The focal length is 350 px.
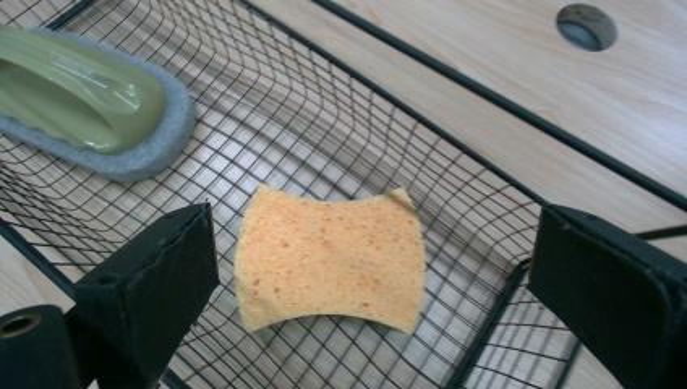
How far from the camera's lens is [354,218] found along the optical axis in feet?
0.649

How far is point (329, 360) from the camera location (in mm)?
194

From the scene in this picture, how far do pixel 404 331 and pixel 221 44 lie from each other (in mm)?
231

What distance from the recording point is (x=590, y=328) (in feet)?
0.240

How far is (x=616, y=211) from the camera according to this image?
9.08 inches

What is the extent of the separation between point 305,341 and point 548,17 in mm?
308

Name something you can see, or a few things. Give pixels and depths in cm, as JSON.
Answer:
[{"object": "sponge", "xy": [331, 261], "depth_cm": 18.8}, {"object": "brush", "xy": [88, 98], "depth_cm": 19.2}]

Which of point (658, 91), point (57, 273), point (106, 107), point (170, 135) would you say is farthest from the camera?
point (658, 91)

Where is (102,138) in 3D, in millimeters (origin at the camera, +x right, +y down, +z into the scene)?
(-136, -32, 199)

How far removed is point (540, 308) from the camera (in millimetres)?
207

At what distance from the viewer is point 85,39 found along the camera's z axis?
0.769 ft

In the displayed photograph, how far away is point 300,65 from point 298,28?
0.039 meters

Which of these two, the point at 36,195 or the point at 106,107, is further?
the point at 36,195

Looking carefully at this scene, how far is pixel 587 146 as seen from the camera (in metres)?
0.108

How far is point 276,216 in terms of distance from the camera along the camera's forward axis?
19.6cm

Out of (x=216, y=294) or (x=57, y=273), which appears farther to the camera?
(x=216, y=294)

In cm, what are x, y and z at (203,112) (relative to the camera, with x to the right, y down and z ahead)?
(-9.6, -5.7, 24.3)

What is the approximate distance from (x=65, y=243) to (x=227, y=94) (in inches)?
5.34
